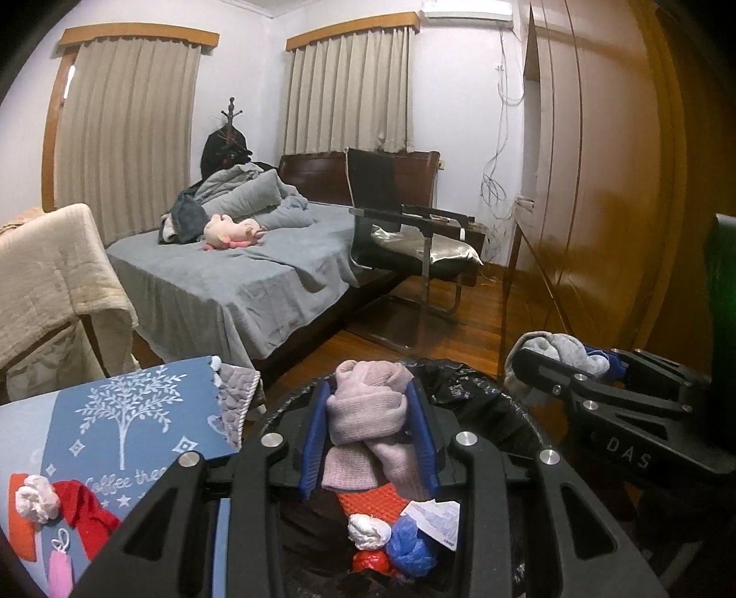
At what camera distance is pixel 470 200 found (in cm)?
218.1

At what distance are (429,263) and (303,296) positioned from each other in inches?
20.13

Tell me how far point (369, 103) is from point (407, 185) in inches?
35.92

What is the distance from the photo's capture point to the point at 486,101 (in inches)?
69.23

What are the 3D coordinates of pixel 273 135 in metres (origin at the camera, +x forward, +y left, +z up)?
(2.676, 1.099, 2.081)

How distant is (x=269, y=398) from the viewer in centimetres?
98.0

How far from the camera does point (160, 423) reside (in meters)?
0.268

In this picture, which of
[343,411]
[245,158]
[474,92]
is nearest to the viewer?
[343,411]

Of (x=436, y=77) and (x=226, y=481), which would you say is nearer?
(x=226, y=481)

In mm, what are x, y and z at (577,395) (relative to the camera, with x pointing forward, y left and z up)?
(99, -95, -37)

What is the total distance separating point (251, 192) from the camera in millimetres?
1426

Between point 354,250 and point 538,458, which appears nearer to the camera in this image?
point 538,458

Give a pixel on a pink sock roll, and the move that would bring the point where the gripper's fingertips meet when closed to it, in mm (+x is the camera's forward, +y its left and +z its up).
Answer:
(368, 405), offset (-28, 0, 0)

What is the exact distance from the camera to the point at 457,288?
61.36 inches

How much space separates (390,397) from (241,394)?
42.0 centimetres

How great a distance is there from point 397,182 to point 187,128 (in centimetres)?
220.5

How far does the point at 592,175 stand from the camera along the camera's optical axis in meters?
0.333

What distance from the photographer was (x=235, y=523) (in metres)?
0.044

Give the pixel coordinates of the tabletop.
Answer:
[28, 428]
